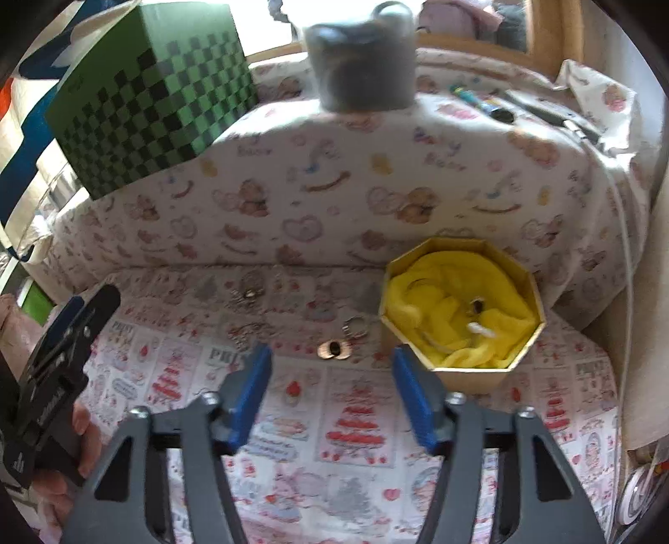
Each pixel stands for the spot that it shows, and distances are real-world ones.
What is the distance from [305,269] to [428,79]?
8.79 inches

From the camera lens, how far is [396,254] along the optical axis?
0.728ft

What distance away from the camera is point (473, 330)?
0.135 metres

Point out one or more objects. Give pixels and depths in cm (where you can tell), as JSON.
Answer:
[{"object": "yellow cloth", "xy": [481, 293], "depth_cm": 18.0}, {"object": "gold brooch", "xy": [334, 349], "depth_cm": 19.5}, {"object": "ring", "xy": [355, 326]}, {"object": "tablecloth", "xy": [359, 422], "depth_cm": 15.6}, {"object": "gold box", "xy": [460, 318], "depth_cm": 17.9}]

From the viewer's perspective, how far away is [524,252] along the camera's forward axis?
0.608ft

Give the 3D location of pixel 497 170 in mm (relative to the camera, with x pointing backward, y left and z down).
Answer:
(-133, -109, -74)

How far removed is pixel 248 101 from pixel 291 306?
0.667 ft

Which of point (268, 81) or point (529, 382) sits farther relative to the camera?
point (268, 81)

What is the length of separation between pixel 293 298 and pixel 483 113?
0.221m

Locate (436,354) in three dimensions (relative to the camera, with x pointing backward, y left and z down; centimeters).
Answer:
(-14.7, -6.5, 4.5)

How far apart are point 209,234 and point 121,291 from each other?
19.6cm

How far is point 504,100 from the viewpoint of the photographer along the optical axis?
140mm

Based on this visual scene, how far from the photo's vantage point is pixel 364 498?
12.1 cm

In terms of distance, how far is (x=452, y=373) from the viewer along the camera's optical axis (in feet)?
0.418

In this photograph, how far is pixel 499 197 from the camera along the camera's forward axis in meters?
0.148

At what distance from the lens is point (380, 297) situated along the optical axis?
0.219 metres

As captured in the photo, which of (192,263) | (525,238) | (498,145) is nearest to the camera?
(498,145)

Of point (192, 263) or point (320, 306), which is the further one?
point (192, 263)
